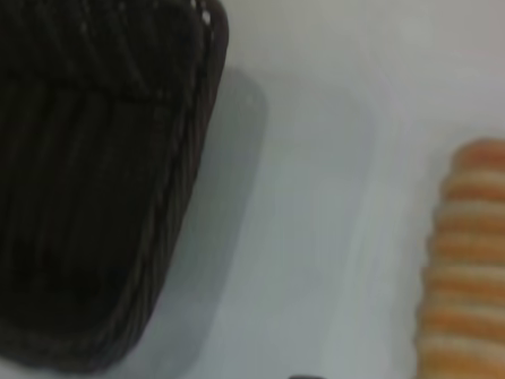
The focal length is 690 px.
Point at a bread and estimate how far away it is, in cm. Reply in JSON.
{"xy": [462, 248], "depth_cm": 33.1}
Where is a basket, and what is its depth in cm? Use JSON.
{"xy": [24, 118], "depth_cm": 45.4}
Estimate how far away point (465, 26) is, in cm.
40.5
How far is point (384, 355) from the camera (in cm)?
36.2
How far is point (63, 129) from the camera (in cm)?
44.5
